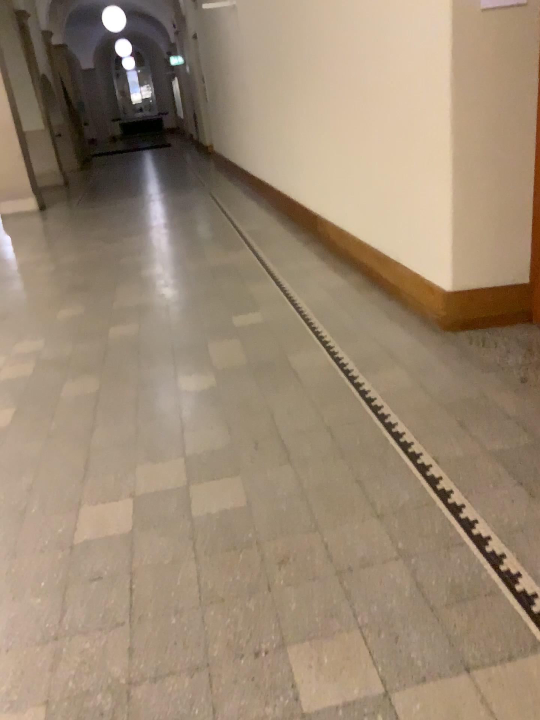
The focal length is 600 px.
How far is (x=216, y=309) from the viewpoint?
13.4 ft

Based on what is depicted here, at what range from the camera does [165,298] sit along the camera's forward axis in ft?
14.6

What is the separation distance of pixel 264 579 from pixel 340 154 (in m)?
3.57

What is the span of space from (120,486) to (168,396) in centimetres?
72

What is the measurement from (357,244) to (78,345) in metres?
2.16

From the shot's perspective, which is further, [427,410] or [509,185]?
[509,185]

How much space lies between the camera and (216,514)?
6.87ft

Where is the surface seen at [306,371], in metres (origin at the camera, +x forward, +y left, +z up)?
(3.05, -0.19, -0.10)

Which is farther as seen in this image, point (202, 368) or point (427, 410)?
point (202, 368)

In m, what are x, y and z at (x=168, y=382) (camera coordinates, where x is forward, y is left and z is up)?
(3.11, 0.52, -0.16)

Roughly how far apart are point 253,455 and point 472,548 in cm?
92

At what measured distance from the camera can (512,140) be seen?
295cm

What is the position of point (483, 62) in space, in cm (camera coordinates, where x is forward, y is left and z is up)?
(281, -100, 136)

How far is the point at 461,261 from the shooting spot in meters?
3.16

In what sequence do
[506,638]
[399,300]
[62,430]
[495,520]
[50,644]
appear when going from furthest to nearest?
1. [399,300]
2. [62,430]
3. [495,520]
4. [50,644]
5. [506,638]

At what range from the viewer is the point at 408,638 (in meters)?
1.53

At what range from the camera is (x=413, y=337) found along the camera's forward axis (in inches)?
130

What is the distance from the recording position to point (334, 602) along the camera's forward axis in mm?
1669

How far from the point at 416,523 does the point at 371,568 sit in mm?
248

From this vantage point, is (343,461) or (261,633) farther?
(343,461)

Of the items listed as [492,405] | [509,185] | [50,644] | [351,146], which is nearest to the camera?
[50,644]

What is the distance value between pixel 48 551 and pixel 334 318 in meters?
2.23

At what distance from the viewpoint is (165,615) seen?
5.53 ft
